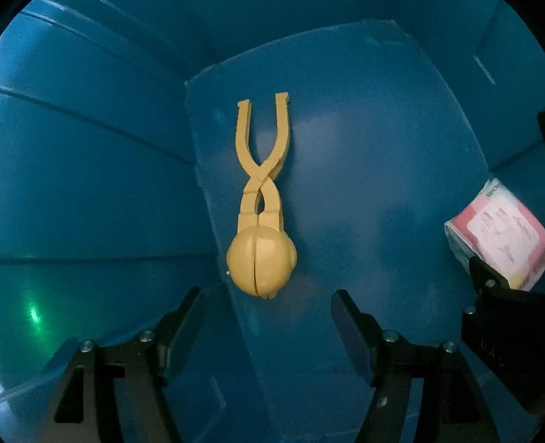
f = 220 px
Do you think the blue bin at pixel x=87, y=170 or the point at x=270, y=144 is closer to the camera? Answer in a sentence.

It looks like the blue bin at pixel x=87, y=170 is nearer.

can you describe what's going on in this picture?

the camera is looking down into a deep blue plastic container with a yellow scissor-style tool with a rounded end lying on the bottom. a small pink and white wrapped item sits off to the right, partly hidden by a black part. dark gripper fingers reach in from the bottom edge.

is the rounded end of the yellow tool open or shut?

shut

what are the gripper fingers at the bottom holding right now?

nothing

